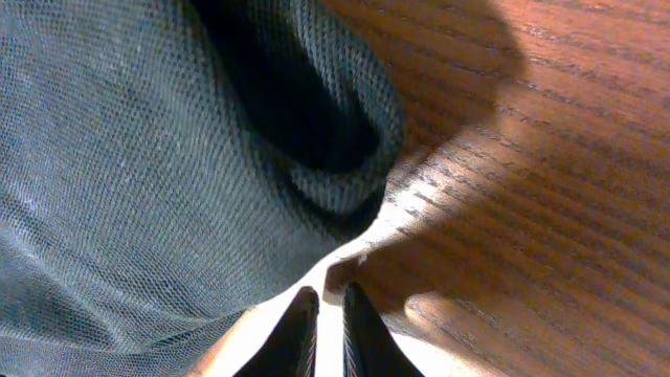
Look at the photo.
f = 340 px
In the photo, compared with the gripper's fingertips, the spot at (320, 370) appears lower.
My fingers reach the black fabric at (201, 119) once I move 2.8cm left, 5.4cm up and 0.1cm forward.
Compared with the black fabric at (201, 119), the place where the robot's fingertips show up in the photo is lower.
